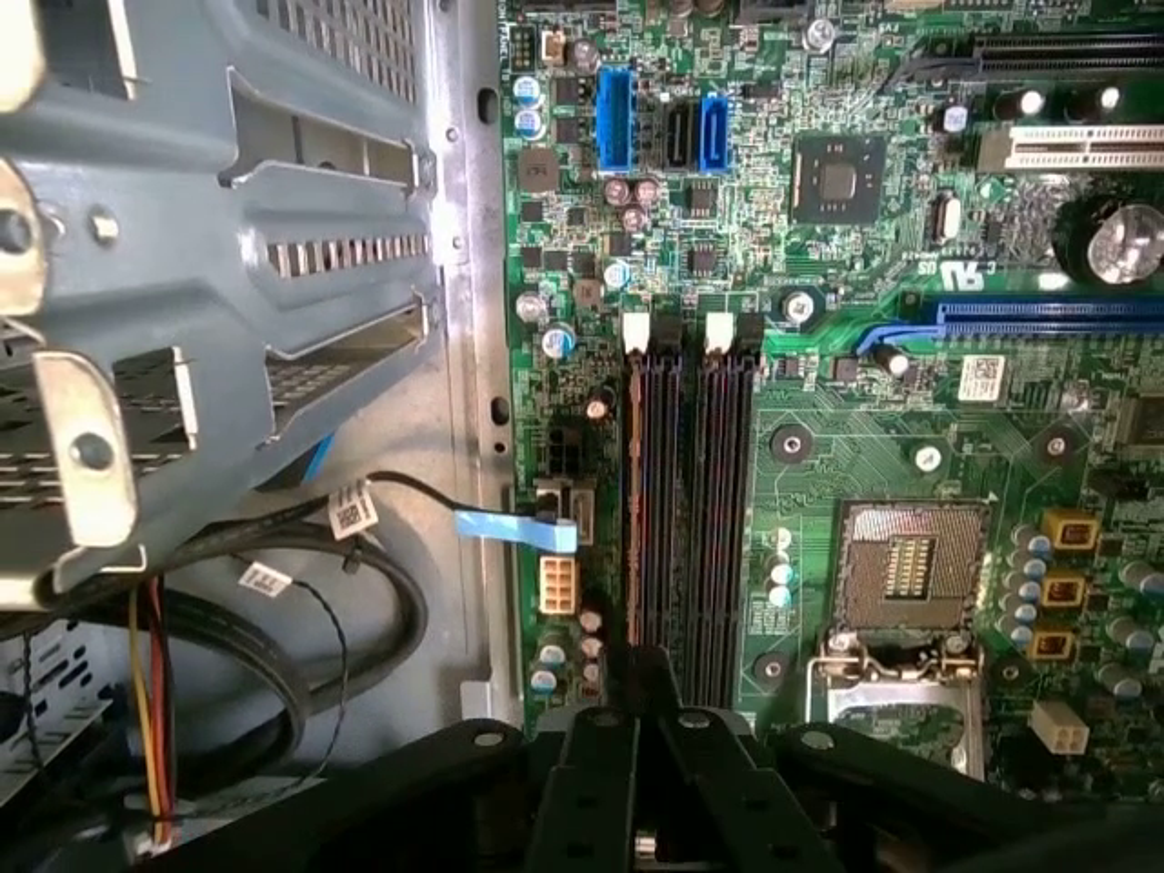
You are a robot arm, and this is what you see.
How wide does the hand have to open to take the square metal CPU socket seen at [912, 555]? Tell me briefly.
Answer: Something like 4.3 cm.
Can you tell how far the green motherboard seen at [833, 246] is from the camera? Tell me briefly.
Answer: About 19.2 cm.
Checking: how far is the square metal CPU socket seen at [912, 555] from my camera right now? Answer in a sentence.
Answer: It's 21.7 cm away.
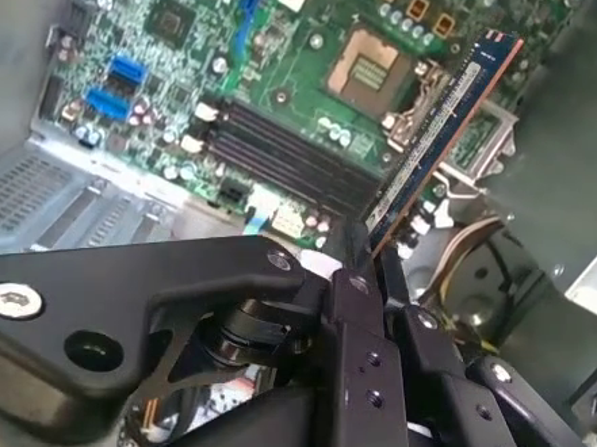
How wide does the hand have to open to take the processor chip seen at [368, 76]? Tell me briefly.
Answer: Something like 4.2 cm.
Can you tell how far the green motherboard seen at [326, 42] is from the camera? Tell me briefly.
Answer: About 30.7 cm.
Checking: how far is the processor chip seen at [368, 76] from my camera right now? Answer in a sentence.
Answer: It's 31.7 cm away.
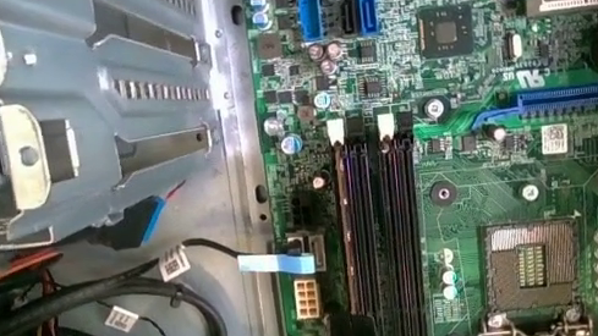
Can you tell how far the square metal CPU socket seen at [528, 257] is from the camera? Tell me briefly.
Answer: About 22.7 cm.
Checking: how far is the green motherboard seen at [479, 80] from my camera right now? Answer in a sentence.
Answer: It's 21.5 cm away.
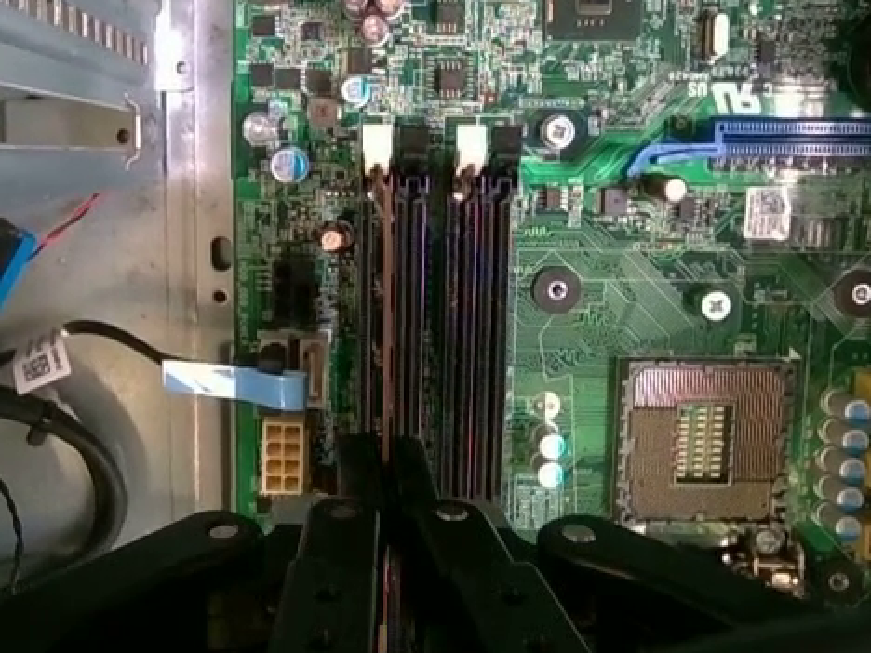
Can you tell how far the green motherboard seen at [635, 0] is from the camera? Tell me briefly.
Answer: About 17.7 cm.
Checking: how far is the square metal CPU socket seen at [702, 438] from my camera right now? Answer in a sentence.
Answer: It's 18.7 cm away.
